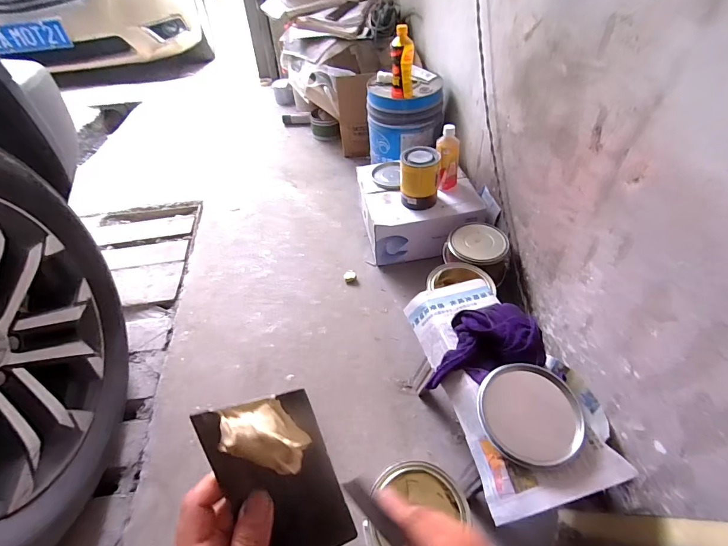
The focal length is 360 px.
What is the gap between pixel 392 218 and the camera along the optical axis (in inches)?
41.30

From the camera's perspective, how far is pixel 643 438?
61.3cm

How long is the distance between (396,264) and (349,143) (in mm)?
744

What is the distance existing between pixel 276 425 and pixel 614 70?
71.3 cm

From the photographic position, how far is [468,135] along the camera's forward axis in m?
1.19

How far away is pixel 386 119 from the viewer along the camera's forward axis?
1.28 m

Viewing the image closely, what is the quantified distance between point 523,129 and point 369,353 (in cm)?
66.6

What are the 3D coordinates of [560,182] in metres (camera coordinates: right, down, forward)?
(0.407, -0.188, 0.744)

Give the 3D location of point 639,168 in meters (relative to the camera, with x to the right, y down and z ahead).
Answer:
(0.424, -0.161, 0.554)

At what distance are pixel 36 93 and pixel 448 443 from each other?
1.18 metres

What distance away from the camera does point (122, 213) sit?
4.751ft

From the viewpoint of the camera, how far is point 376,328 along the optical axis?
981 millimetres

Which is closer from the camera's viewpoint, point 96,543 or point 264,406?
point 264,406

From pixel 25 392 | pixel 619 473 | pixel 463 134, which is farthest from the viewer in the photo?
pixel 463 134

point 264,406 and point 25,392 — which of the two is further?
point 25,392

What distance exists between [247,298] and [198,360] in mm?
222

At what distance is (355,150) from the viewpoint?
162.7cm

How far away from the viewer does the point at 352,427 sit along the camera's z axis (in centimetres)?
73.6

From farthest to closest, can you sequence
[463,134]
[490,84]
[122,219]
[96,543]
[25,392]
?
1. [122,219]
2. [463,134]
3. [490,84]
4. [96,543]
5. [25,392]

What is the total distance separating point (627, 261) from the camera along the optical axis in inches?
23.47

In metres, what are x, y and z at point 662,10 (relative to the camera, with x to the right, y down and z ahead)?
(0.406, -0.355, 0.490)

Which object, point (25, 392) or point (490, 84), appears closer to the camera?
point (25, 392)

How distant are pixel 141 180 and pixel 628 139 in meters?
1.79
